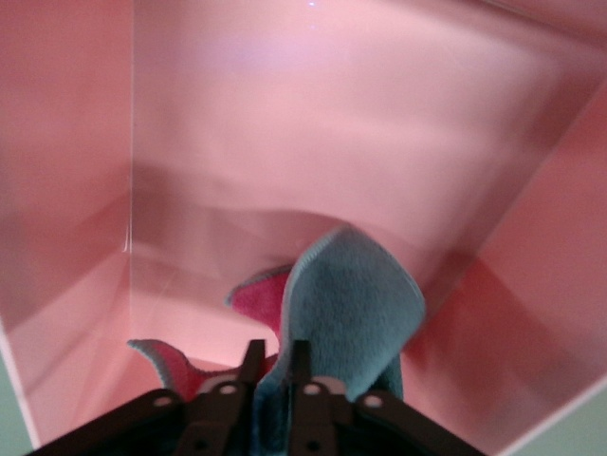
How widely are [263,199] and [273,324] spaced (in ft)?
0.31

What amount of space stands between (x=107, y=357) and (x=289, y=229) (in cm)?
16.5

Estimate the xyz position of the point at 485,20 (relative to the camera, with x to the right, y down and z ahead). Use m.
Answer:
(0.079, -0.092, 0.160)

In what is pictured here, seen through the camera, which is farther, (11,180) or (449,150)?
(449,150)

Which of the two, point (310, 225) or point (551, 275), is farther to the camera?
point (310, 225)

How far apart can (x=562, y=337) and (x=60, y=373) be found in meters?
0.26

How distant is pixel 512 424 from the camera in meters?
0.18

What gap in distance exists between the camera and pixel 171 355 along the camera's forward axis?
176mm

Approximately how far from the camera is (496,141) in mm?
191

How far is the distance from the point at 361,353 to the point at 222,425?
0.10m

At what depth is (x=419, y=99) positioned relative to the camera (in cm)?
18.1

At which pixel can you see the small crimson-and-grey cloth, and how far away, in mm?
(347,313), 188 mm

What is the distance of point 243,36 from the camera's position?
0.17m

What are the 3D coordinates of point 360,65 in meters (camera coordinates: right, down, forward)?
(0.026, -0.078, 0.173)

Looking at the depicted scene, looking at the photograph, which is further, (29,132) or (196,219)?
(196,219)

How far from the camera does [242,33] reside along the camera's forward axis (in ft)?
0.55

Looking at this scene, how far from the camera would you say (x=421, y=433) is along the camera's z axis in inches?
3.78

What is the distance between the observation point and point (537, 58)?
6.60 inches
